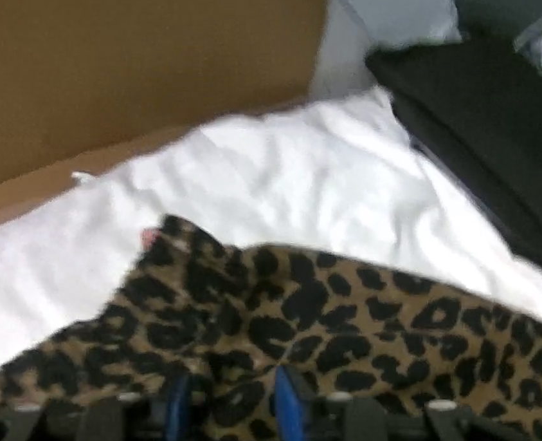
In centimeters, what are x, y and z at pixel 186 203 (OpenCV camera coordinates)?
(-5.4, -1.2, 30.2)

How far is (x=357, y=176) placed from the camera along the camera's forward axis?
32.5 centimetres

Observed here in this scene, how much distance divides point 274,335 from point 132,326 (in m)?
0.068

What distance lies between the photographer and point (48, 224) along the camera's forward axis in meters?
0.279

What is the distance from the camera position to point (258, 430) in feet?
0.588

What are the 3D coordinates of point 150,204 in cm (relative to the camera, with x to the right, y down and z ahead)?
(-7.7, -1.1, 29.8)

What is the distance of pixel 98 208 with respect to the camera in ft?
0.948

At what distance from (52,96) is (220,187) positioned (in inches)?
5.58

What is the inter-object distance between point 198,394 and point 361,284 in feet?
0.337

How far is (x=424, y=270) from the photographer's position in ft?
0.961

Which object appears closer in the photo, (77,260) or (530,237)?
(77,260)

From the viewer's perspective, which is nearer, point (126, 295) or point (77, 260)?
point (126, 295)

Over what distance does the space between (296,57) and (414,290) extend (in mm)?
244

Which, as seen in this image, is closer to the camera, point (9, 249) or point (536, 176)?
point (9, 249)

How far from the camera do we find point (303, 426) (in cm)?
9.9

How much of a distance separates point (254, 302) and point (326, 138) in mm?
150

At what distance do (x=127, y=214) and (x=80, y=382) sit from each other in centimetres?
13.6

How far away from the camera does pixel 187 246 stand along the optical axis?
0.707 feet

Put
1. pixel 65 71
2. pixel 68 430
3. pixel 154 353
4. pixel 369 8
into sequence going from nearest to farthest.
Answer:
pixel 68 430, pixel 154 353, pixel 65 71, pixel 369 8

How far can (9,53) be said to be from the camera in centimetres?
26.9

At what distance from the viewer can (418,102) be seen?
15.03 inches

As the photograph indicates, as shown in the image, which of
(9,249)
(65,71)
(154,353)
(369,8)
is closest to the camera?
(154,353)

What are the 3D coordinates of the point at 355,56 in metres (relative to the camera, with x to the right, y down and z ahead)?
(0.083, -0.160, 0.435)
